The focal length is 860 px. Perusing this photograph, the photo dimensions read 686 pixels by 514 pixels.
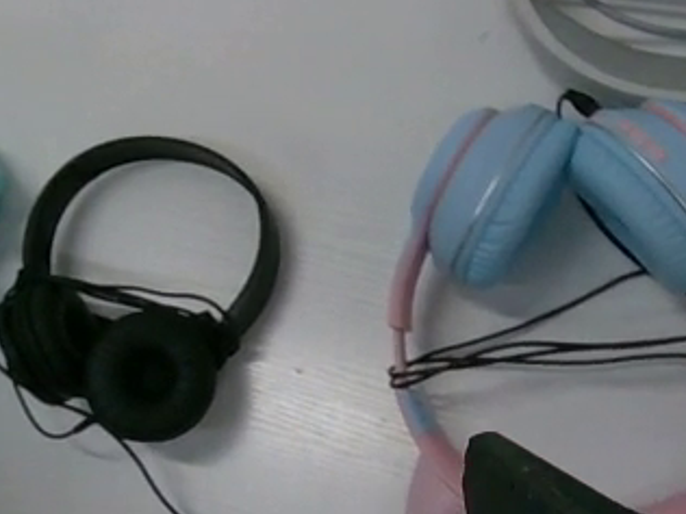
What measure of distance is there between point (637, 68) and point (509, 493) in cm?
34.0

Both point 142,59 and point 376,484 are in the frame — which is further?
point 142,59

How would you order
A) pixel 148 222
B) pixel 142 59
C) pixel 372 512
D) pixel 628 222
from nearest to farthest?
pixel 628 222
pixel 372 512
pixel 148 222
pixel 142 59

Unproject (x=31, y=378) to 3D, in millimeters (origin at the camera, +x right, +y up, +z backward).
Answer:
(-161, -62, -423)

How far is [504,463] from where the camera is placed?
0.419 ft

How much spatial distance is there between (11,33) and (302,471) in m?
0.359

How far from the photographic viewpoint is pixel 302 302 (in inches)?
18.22

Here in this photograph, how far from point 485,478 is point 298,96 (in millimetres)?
392

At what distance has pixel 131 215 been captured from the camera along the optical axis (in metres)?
0.501

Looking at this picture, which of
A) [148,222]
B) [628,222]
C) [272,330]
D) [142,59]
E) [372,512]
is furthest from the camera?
[142,59]

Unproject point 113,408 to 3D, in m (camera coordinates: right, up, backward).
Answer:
(-0.114, -0.076, -0.413)

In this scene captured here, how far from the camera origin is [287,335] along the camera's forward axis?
1.506ft

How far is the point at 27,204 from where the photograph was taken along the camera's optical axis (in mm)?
523

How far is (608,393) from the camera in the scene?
0.414m

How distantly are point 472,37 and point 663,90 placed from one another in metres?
0.118

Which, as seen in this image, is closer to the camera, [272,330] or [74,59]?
[272,330]

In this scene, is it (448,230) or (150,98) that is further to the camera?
(150,98)

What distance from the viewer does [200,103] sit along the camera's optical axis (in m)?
0.518

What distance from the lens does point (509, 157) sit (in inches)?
15.04

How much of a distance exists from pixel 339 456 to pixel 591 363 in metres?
0.131

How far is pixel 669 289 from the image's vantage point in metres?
0.392

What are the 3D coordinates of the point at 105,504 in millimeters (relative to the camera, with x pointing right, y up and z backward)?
(-131, -136, -449)

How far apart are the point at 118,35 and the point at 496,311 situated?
29.9 centimetres
